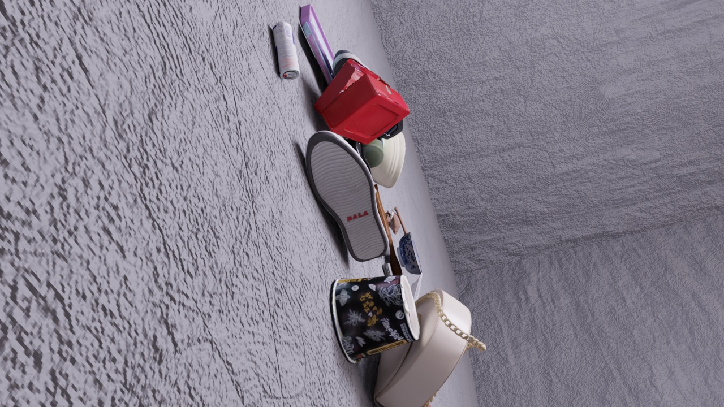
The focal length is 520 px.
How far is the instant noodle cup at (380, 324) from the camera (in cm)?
82.7
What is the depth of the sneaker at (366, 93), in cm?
117.2
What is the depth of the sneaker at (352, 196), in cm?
91.4
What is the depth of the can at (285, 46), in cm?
84.6
